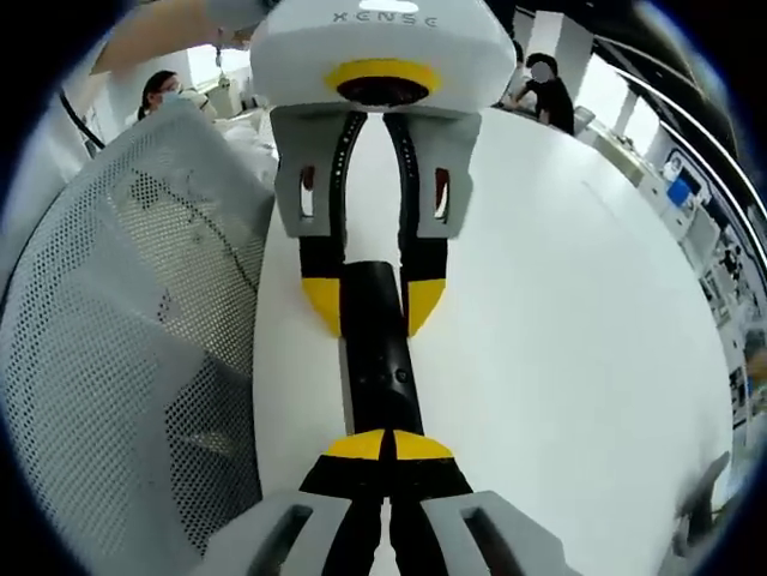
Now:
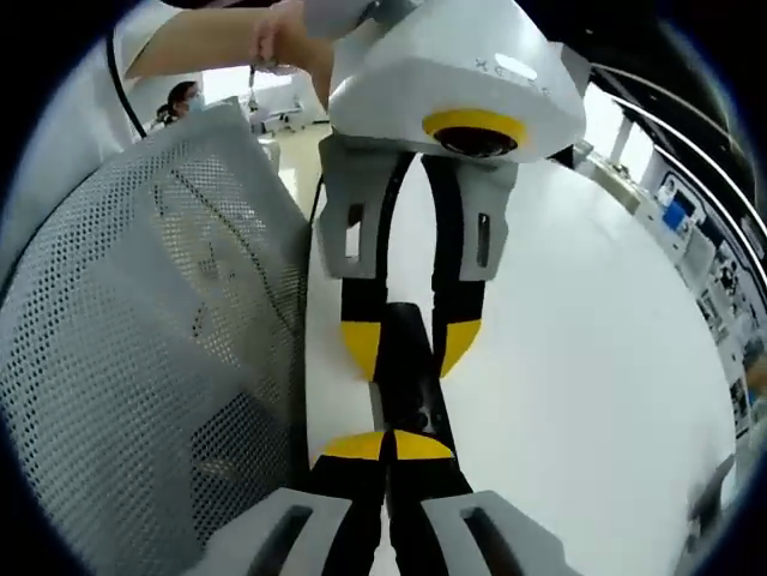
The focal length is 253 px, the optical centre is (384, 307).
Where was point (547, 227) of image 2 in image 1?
[530, 189]
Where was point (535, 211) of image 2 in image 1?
[519, 173]
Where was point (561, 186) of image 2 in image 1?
[554, 150]
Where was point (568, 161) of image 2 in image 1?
[569, 128]
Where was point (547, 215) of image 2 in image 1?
[532, 177]
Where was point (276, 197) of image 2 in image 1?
[234, 176]
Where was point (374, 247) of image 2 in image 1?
moved
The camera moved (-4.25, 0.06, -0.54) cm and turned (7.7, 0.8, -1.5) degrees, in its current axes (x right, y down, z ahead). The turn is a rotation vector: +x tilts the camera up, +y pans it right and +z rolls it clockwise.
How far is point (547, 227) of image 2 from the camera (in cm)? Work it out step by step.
Same point in image 1: (530, 189)
Lens distortion: too large to triangulate
Depth ≈ 32.5 cm
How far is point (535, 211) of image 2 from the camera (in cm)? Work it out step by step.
Same point in image 1: (519, 173)
Lens distortion: too large to triangulate
Depth ≈ 35.3 cm
